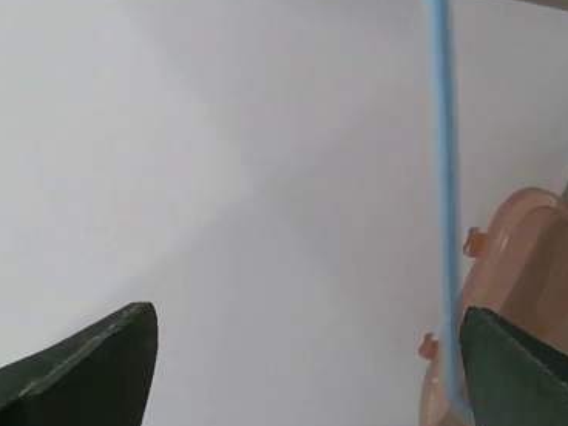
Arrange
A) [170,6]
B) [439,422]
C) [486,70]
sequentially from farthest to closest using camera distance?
[439,422] > [486,70] > [170,6]

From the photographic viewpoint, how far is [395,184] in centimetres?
74.5

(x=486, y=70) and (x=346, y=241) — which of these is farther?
(x=346, y=241)

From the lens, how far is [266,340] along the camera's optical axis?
0.87m

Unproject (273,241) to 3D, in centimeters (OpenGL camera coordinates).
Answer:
(-1.2, -3.7, -77.7)

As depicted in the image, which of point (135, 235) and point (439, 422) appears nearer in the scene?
point (135, 235)

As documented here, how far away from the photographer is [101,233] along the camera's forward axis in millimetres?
752

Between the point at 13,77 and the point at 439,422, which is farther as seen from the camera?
the point at 439,422

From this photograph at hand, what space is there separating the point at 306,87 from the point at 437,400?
1.534ft

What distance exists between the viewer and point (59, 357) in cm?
10.8

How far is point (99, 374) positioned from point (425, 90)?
24.54 inches

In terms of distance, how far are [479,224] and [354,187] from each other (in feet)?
0.60

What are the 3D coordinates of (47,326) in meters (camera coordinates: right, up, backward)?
(-0.319, -0.154, -0.822)

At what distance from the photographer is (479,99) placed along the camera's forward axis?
69.4 cm

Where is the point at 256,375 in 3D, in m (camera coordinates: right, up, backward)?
(-0.040, -0.247, -0.905)

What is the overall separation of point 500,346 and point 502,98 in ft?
2.07

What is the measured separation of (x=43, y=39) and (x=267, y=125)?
24.3 cm

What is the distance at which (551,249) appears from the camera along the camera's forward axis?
0.71m

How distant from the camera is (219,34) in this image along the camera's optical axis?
635 millimetres

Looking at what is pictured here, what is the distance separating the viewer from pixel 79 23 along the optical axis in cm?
62.1

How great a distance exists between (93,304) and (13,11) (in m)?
0.37

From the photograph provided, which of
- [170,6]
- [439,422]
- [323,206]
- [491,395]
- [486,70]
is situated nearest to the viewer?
[491,395]

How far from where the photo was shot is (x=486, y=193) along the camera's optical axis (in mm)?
763
